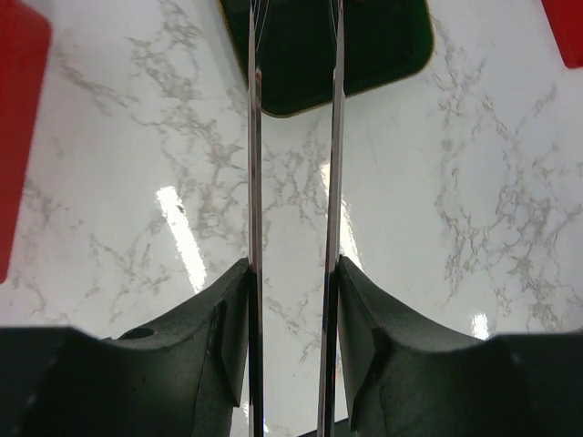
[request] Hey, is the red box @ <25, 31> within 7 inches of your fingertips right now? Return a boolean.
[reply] False
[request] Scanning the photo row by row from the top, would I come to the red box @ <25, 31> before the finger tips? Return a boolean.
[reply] True
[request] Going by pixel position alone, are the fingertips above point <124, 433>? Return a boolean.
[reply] True
